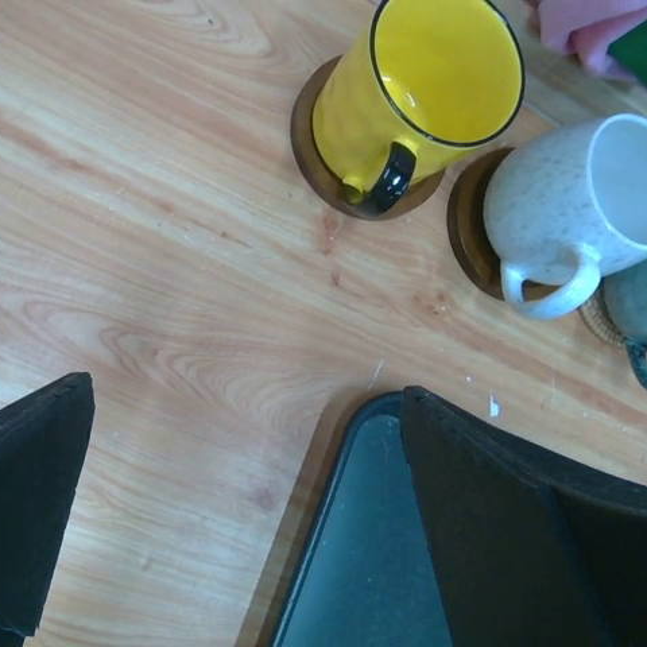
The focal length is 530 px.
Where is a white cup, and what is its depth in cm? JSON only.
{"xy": [578, 198], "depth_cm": 27.8}
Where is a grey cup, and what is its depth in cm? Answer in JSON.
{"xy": [638, 290], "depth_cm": 34.1}
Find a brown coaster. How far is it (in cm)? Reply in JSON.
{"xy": [321, 178], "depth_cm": 32.5}
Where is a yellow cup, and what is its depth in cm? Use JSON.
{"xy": [425, 88], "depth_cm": 32.5}
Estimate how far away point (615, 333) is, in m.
0.388
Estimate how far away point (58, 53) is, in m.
0.297
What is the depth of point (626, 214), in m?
0.315
